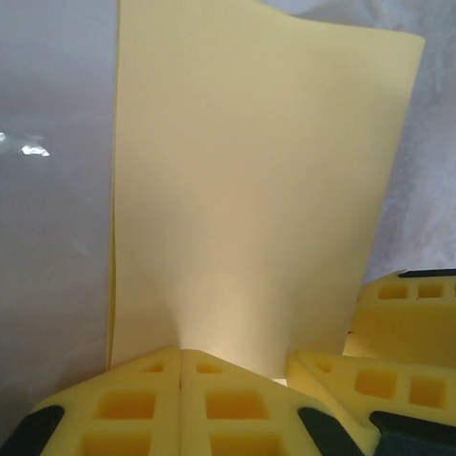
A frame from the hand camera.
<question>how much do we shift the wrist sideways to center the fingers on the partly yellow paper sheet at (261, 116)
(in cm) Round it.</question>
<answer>Right 2 centimeters.</answer>
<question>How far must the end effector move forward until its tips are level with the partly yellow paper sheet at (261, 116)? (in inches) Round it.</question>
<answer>Approximately 1 inch.</answer>
